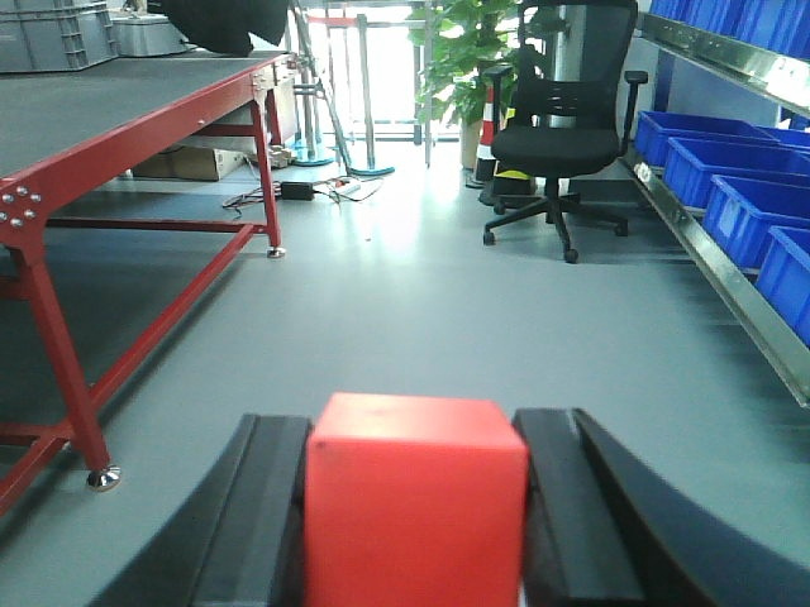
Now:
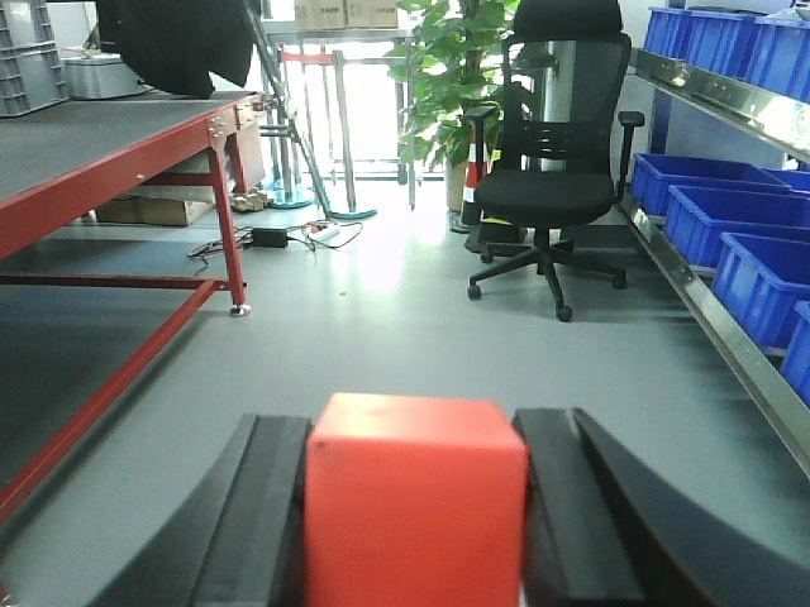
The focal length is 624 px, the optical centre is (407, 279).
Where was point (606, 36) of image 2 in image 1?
[616, 1]
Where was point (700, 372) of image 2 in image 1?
[691, 304]
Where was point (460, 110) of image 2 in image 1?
[475, 72]
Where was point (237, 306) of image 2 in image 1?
[273, 248]
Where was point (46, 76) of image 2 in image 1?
[99, 34]
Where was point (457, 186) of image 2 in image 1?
[471, 144]
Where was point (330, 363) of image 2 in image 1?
[361, 296]
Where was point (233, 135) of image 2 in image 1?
[271, 91]
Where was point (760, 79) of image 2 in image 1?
[747, 35]
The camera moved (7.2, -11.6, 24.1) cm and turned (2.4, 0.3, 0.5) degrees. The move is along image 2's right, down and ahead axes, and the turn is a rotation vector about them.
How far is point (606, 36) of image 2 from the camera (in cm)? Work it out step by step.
Match in image 1: (616, 1)
Lens distortion: small
With the camera's turn undone = (616, 1) rotated by (-2.4, -0.3, -0.5) degrees = (606, 30)
Parallax in y = 30 - 36 = -6 px, too small to triangulate
Estimated depth ≈ 234.7 cm
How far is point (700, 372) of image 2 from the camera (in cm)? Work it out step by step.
Match in image 1: (691, 304)
Lens distortion: small
With the camera's turn undone = (691, 304) rotated by (-2.4, -0.3, -0.5) degrees = (688, 328)
Parallax in y = 328 - 372 = -44 px
Pixels from centre = 328 - 279 = 49 px
Depth = (focal length · move down - pixels from centre · move ahead) / parallax = (624 · (-11.6) - 49 · 24.1) / (-44) = (-7238.4 - 1180.9) / (-44) = -8419.3 / (-44) = 191.3 cm
